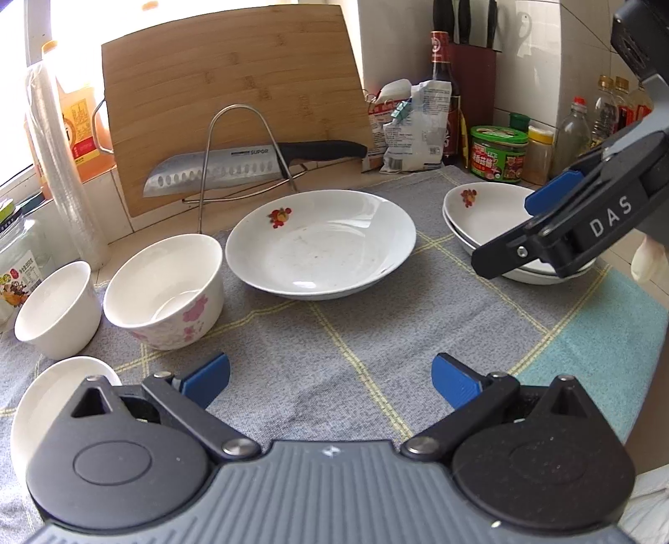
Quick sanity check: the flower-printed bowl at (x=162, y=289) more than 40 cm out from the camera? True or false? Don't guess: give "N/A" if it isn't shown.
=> False.
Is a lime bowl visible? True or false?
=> False.
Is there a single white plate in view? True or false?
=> True.
